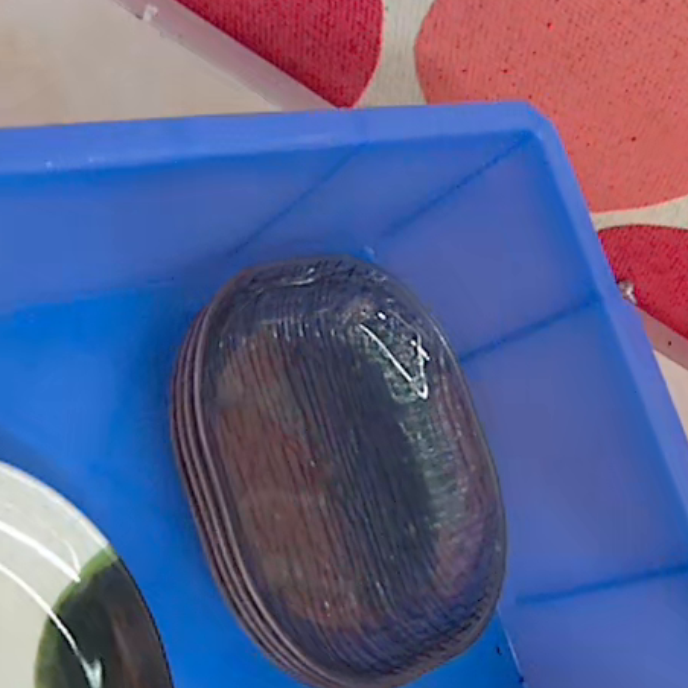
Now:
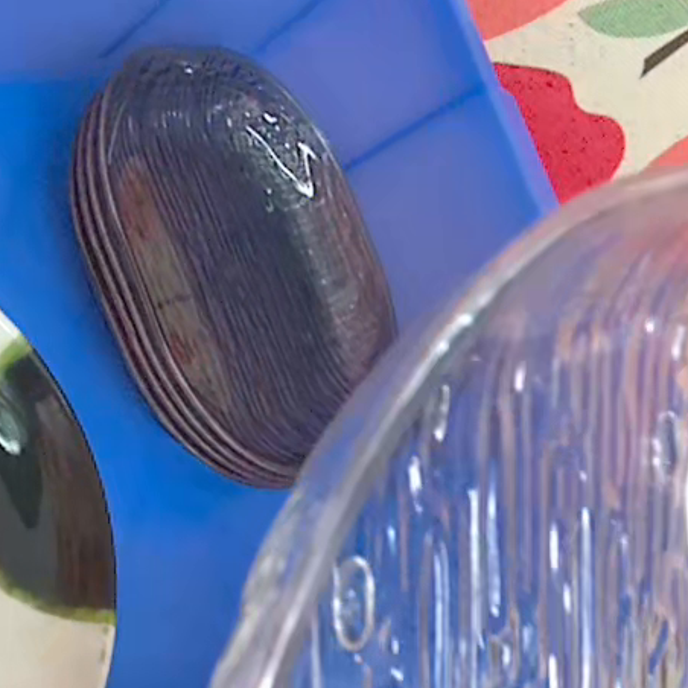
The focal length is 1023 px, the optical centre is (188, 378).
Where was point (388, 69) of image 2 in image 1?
[506, 270]
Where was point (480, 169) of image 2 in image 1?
[595, 375]
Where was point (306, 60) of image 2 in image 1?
[425, 253]
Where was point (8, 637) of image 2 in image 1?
out of view
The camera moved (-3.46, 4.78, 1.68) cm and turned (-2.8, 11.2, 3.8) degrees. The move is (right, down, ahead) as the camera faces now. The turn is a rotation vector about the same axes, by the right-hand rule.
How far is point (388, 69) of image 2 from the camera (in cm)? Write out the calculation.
Same point in image 1: (506, 270)
Lens distortion: small, but non-square pixels can throw off triangulation
Estimated depth ≈ 39.0 cm
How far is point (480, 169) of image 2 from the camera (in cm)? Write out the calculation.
Same point in image 1: (595, 375)
Lens distortion: small, but non-square pixels can throw off triangulation
Estimated depth ≈ 37.9 cm
